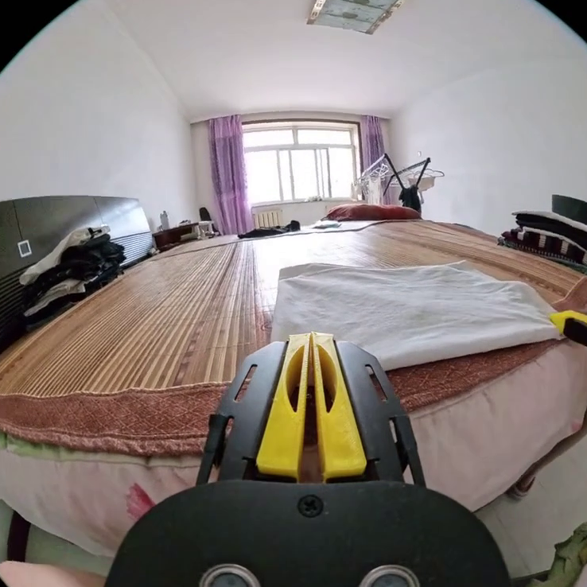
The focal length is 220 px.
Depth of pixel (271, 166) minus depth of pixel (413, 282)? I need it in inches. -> ~181.7 in.
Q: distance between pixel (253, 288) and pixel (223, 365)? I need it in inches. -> ~10.8 in.
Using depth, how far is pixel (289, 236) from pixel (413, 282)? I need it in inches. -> ~40.3 in.
